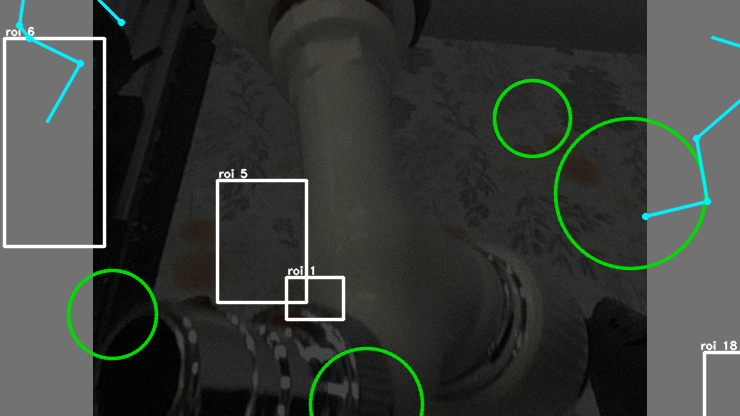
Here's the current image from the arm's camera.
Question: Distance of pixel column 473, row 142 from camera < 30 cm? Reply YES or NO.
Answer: NO

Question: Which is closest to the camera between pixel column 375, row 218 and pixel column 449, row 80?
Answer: Pixel column 375, row 218

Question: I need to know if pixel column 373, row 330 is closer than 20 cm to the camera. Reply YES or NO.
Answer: YES

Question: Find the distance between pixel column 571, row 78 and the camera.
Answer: 73.7 cm

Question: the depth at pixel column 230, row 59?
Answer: 70.4 cm

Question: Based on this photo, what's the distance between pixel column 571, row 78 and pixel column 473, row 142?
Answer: 17.4 cm

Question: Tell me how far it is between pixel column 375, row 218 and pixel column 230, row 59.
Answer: 63.6 cm

